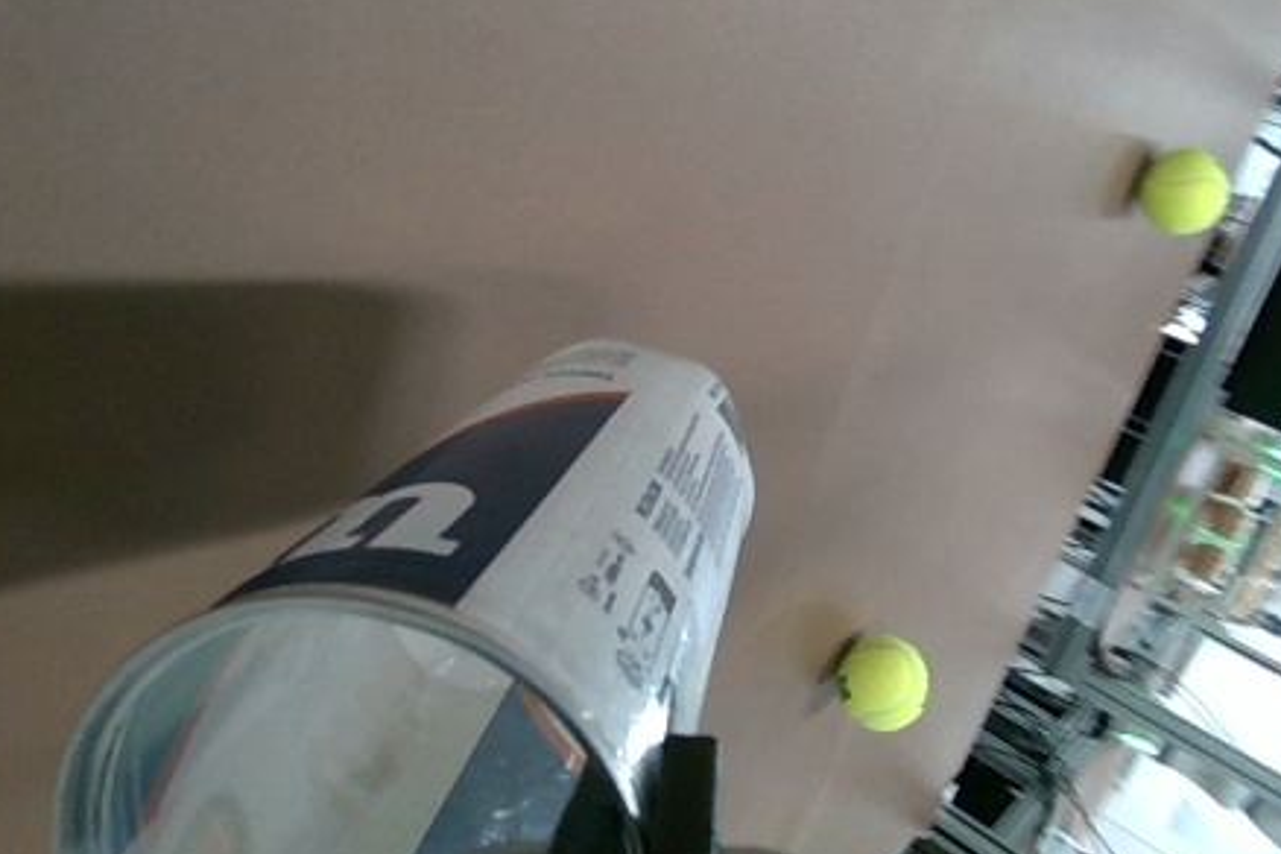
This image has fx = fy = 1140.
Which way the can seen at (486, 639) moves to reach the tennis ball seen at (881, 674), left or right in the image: right.
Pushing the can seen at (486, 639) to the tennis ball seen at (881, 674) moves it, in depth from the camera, farther
